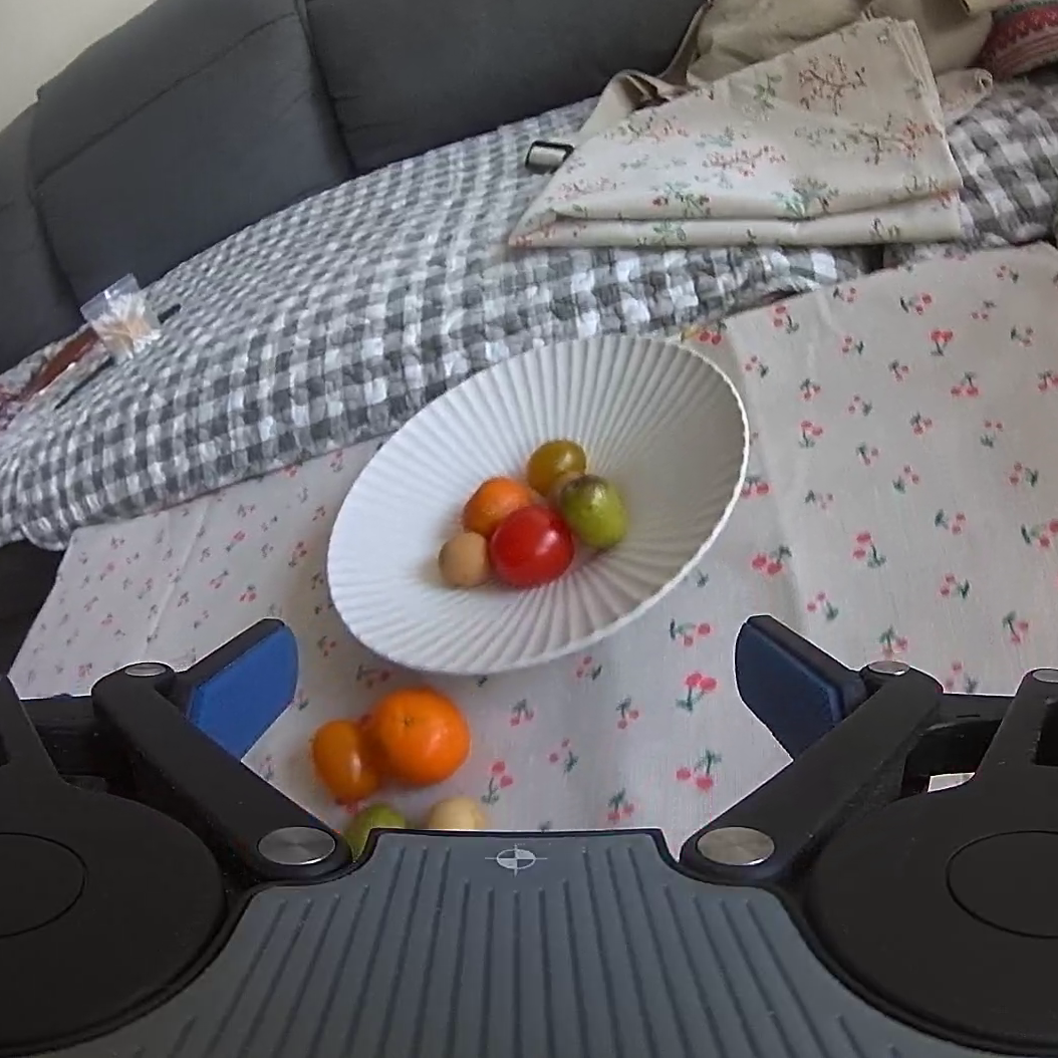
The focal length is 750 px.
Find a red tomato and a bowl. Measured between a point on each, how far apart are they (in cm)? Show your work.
Red tomato: pixel (530, 548), depth ~ 33.6 cm
Bowl: pixel (658, 421), depth ~ 37.1 cm
Gap in the image plane ~ 8.7 cm
Depth gap = 37.1 - 33.6 = 3.5 cm
Total distance = sqrt(gap in the image plane**2 + depth gap**2) = sqrt(8.7**2 + 3.5**2) = 9.4 cm
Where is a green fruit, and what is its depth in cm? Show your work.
Position in the image: (592, 507)
Edge pixels: (574, 480), (616, 543)
Size in pixels = sqrt((616 - 574)**2 + (543 - 480)**2) = 76 px
Physical size ~ 3.4 cm
Distance from the camera = focal length * physical size / size in pixels = 750 * 3.4 / 76 = 33.6 cm
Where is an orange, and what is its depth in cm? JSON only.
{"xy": [425, 738], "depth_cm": 28.0}
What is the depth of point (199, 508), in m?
0.552
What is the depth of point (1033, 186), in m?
0.370
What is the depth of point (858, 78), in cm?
46.8
